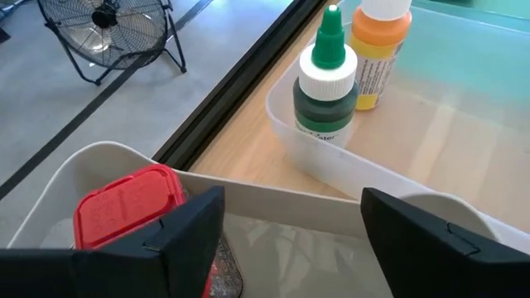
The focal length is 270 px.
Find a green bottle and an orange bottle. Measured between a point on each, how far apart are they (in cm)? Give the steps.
Green bottle: at (325, 83), depth ~ 12.0 cm
Orange bottle: at (380, 50), depth ~ 16.6 cm
Difference across the image ~ 5.5 cm
Depth difference = 16.6 - 12.0 = 4.6 cm
Distance = sqrt(difference across the image**2 + depth difference**2) = sqrt(5.5**2 + 4.6**2) = 7.2 cm
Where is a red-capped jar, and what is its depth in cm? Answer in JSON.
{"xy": [132, 206], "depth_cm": 11.1}
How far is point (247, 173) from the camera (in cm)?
20.8
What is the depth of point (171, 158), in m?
0.201
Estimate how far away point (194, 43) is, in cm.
159.2
